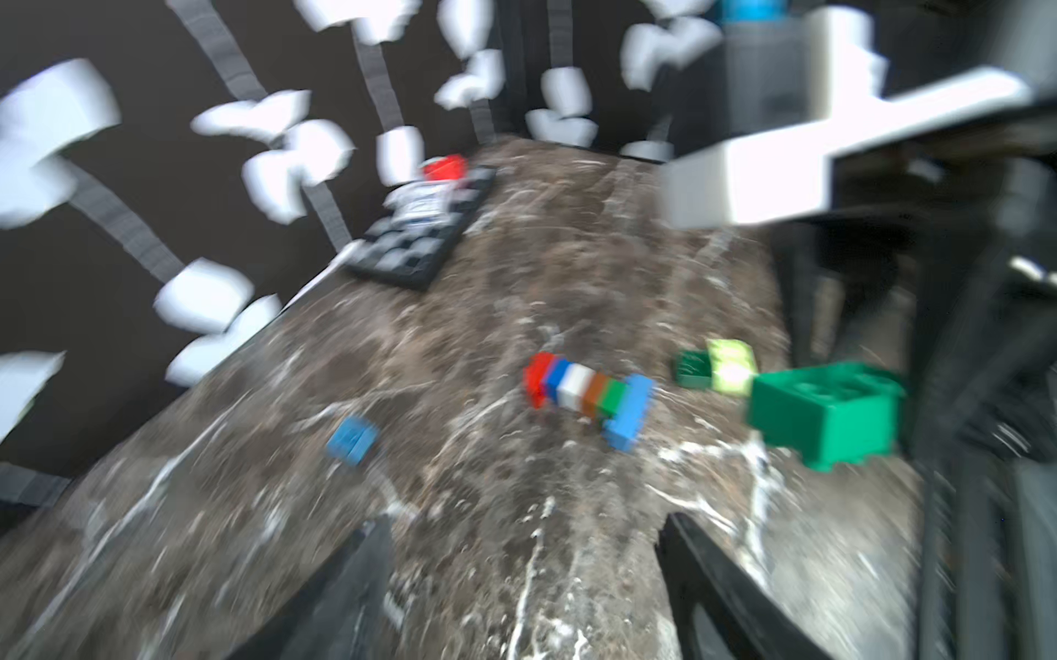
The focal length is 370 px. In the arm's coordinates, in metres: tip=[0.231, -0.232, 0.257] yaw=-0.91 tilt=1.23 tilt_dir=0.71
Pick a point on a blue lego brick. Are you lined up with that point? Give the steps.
Blue lego brick: pixel (622, 427)
Going straight down, the gripper lands at: (567, 635)
Error right in the picture ≈ 0.064 m
Error up in the picture ≈ 0.134 m
Picture right, in the arm's axes = (cos(yaw), sin(yaw)) = (cos(-0.91), sin(-0.91)) = (0.614, -0.790)
Picture up, in the arm's axes = (-sin(yaw), cos(yaw)) = (0.790, 0.614)
Move = error right · picture right + error up · picture up = 0.064 · (0.614, -0.790) + 0.134 · (0.790, 0.614) = (0.145, 0.032) m
Target = tip + move = (0.231, -0.232) + (0.145, 0.032) = (0.376, -0.200) m
Distance to move = √(0.145² + 0.032²) = 0.148 m
Lined up (within 0.02 m)? 0.148 ≥ 0.02, so no
